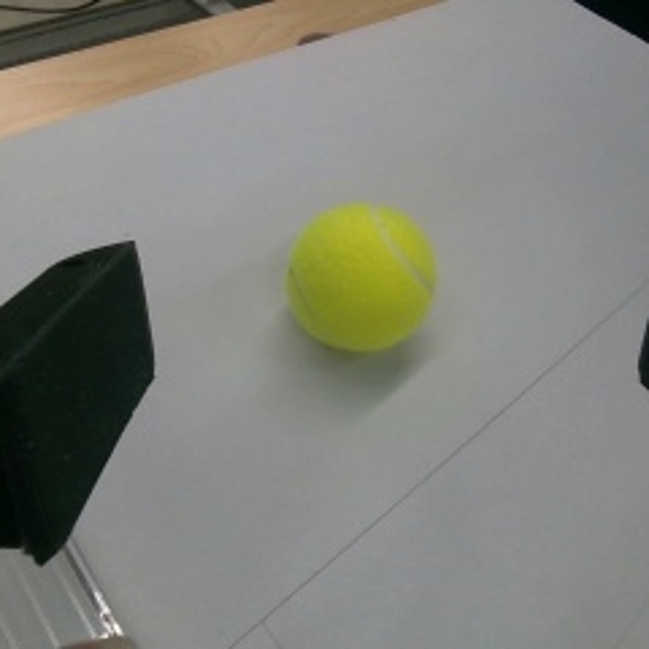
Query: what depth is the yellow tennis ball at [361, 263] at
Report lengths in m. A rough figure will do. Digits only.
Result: 0.24
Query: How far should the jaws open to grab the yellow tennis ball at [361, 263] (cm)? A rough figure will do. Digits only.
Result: 6
